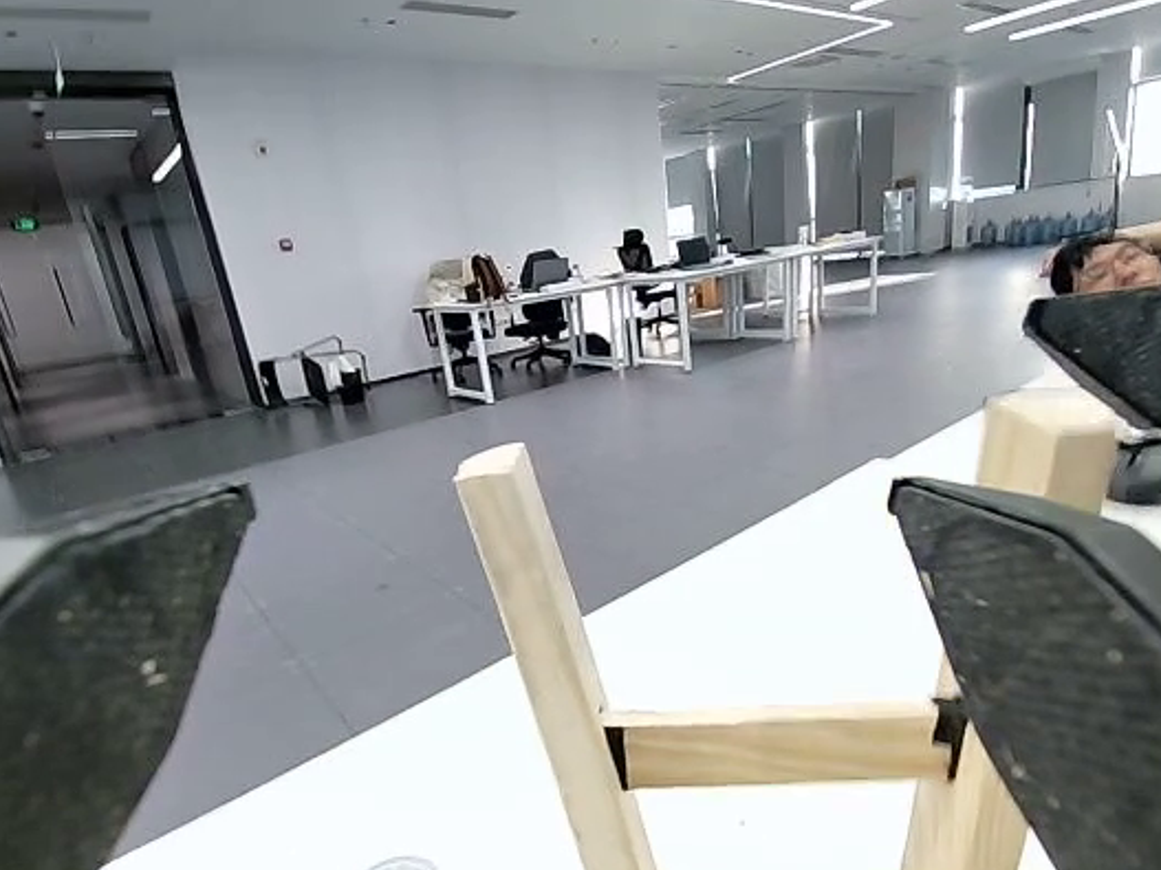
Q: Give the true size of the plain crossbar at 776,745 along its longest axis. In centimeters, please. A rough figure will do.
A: 9
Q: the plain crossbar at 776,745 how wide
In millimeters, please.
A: 22
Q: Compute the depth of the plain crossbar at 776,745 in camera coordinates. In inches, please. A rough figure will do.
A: 8
